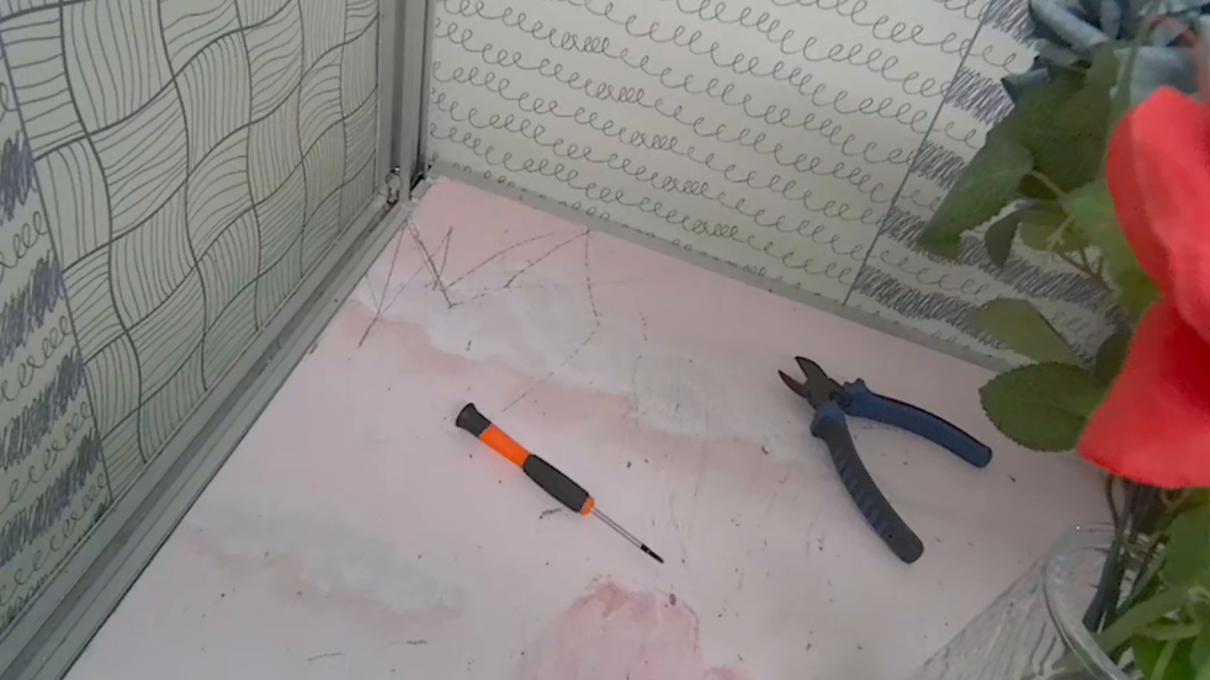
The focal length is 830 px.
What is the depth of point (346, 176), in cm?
64.4
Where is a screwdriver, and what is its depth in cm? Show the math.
Position in the image: (477, 425)
Edges: (460, 411), (661, 562)
Span in the image = sqrt((661 - 460)^2 + (562 - 411)^2) = 251 px
Actual span: about 14.4 cm
Distance from the camera = focal length * actual span / span in the image = 830 * 14.4 / 251 = 47.6 cm
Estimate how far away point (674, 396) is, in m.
0.561
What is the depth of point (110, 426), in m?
0.439
